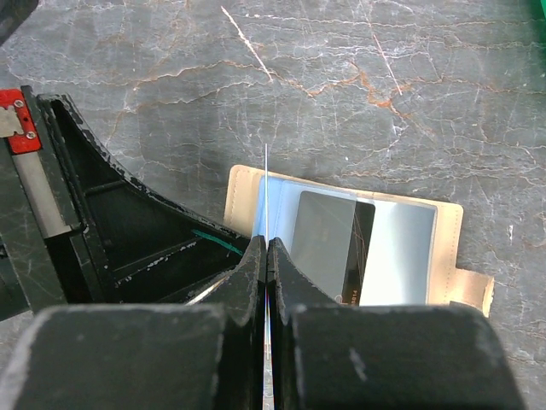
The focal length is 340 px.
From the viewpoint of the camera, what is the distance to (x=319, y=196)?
221mm

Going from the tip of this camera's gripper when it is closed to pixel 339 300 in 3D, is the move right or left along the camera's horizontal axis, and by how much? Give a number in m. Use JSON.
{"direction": "right", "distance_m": 0.046}

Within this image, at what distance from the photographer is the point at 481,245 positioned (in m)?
0.22

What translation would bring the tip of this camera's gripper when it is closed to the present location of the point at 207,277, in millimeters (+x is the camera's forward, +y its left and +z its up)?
(23, 31, -19)

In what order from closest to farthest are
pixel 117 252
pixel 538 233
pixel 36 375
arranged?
pixel 36 375, pixel 117 252, pixel 538 233

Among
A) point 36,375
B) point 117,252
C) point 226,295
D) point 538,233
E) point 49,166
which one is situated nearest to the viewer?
point 36,375

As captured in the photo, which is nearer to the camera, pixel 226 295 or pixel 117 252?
pixel 226 295

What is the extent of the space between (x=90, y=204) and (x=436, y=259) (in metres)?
0.20

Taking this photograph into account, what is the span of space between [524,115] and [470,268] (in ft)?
0.35

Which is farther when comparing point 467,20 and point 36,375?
point 467,20

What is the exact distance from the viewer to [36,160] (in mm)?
110

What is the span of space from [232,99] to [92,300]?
0.538 feet

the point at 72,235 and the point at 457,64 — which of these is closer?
the point at 72,235

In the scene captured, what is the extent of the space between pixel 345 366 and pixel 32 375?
0.03 m

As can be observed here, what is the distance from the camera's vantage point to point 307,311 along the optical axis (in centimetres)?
3.4

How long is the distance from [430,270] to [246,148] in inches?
5.80

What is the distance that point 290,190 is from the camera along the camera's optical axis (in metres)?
0.22

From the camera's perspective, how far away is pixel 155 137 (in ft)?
0.80

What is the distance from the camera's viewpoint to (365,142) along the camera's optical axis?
22.9 centimetres

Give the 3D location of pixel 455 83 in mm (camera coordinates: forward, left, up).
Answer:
(224, -125, 83)

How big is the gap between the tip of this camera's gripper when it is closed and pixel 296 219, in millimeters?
71

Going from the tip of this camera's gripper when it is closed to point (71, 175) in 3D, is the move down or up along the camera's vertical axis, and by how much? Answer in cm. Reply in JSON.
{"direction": "up", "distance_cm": 2.9}

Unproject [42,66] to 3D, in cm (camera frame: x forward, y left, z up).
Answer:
(25.6, 17.8, 10.8)

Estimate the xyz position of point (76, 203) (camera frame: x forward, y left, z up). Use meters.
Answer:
(0.123, 0.072, 0.001)

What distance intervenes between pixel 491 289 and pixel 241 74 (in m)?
0.22

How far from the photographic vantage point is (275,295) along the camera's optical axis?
0.285ft

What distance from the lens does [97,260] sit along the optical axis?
0.13 meters
